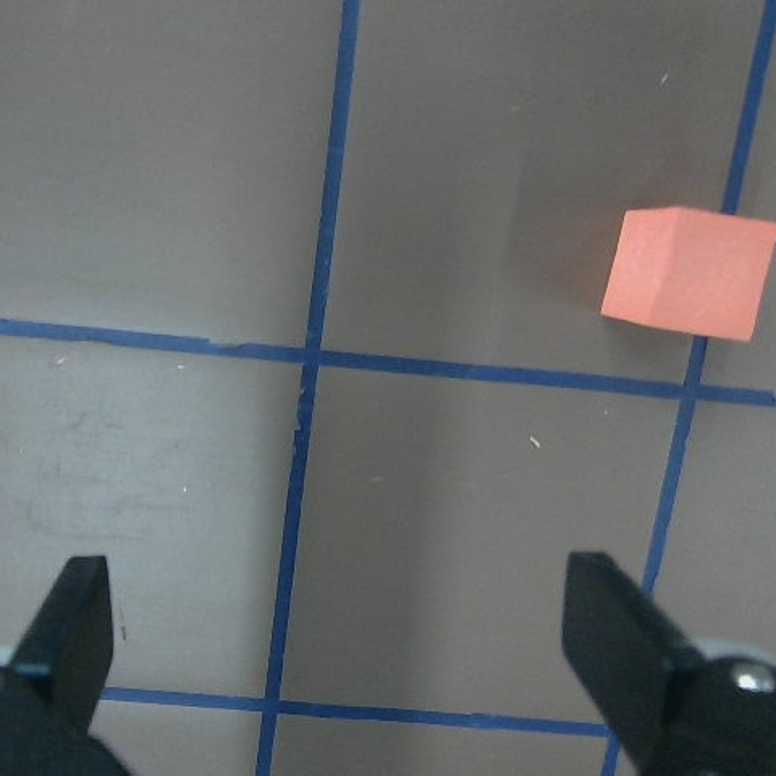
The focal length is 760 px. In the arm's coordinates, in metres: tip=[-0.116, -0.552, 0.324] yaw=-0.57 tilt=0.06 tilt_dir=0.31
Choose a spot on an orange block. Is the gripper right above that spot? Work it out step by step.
Orange block: pixel (691, 267)
Where the gripper would land: (293, 366)
Gap right in the image ≈ 0.211 m
Gap up in the image ≈ 0.057 m
Image right, in the arm's axes = (cos(yaw), sin(yaw)) = (cos(-0.57), sin(-0.57)) = (0.842, -0.540)
Image up, in the arm's axes = (-sin(yaw), cos(yaw)) = (0.540, 0.842)
Move = gap right * image right + gap up * image up = 0.211 * (0.842, -0.540) + 0.057 * (0.540, 0.842) = (0.208, -0.066) m
New position = tip + move = (-0.116, -0.552) + (0.208, -0.066) = (0.092, -0.618) m
Length of the move = sqrt(0.208^2 + (-0.066)^2) = 0.218 m
Lined up (within 0.02 m)? 0.218 >= 0.02, so no
